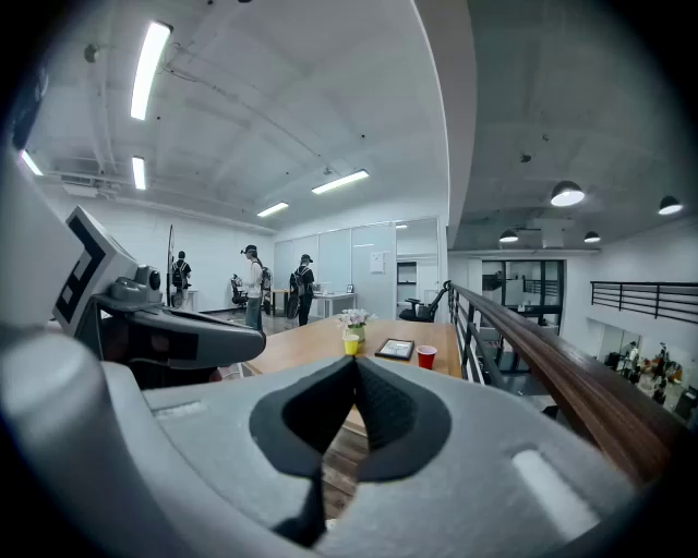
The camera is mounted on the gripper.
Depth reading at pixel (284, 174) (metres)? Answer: 3.52
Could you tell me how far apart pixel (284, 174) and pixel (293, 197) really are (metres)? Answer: 1.02
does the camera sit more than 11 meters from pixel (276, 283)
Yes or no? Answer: no
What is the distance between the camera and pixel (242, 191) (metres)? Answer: 3.96
